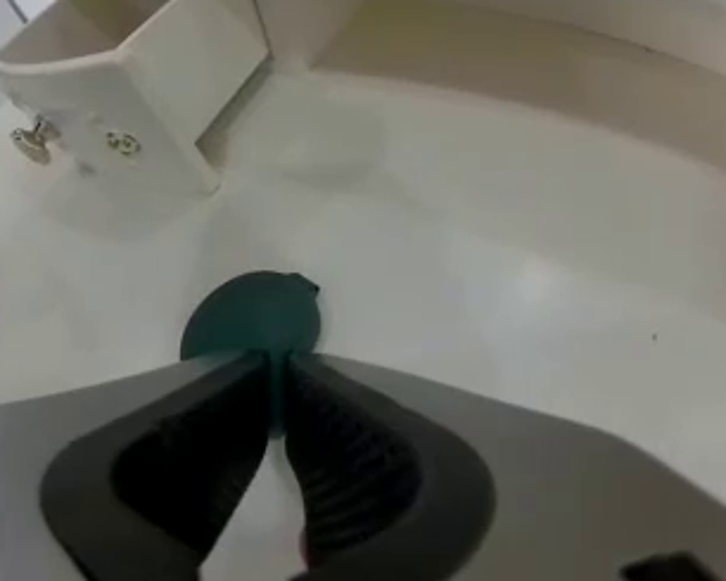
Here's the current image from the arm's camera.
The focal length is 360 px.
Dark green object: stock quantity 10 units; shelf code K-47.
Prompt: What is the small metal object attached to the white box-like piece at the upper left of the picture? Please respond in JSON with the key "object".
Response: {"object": "knob"}

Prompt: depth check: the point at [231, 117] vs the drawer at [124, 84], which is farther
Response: The point at [231, 117]

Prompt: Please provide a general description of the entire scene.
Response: A gripper with dark, padded fingers reaches over a glossy white surface and holds a dark green object with a rounded, flat end. At the upper left stands a white, box-like piece with a metal knob on its front. A raised pale edge curves across the upper right.

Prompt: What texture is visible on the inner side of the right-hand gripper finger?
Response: It has a series of dark ridges.

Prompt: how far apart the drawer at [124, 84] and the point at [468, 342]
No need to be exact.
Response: Approximately 14 cm

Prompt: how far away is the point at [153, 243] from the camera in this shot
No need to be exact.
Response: Approximately 14 cm

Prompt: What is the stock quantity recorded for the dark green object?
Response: 10 units

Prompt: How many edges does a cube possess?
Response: Twelve edges

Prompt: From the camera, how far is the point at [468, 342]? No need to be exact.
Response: Approximately 12 cm

